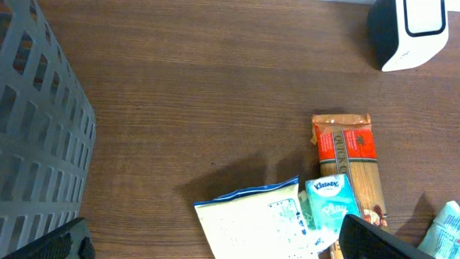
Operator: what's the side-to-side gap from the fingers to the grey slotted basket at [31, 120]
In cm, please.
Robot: 13.8 cm to the left
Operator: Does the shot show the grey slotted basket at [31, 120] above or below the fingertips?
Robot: Above
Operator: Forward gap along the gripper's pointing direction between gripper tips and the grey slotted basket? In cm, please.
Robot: Roughly 10.4 cm
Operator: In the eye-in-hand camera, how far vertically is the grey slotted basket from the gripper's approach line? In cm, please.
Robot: 0.4 cm up
